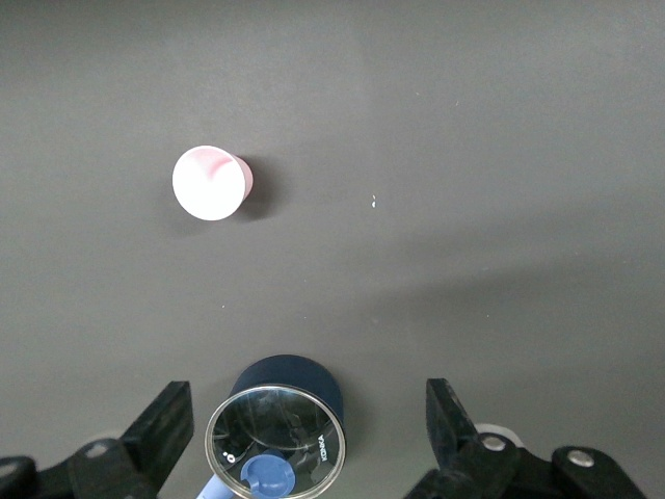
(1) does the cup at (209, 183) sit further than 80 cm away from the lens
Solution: No
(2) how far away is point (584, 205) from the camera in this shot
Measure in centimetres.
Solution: The photo places point (584, 205) at a depth of 48.5 cm.
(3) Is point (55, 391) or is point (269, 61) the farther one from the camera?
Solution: In this photo, of point (55, 391) and point (269, 61), the more distant one is point (55, 391).
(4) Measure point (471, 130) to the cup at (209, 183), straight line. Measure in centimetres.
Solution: The Euclidean distance from point (471, 130) to the cup at (209, 183) measures 31.6 cm.
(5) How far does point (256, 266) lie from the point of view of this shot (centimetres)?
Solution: Point (256, 266) lies at roughly 51.7 cm from the camera.
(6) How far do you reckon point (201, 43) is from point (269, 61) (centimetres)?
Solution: The distance of point (201, 43) from point (269, 61) is about 8.1 cm.
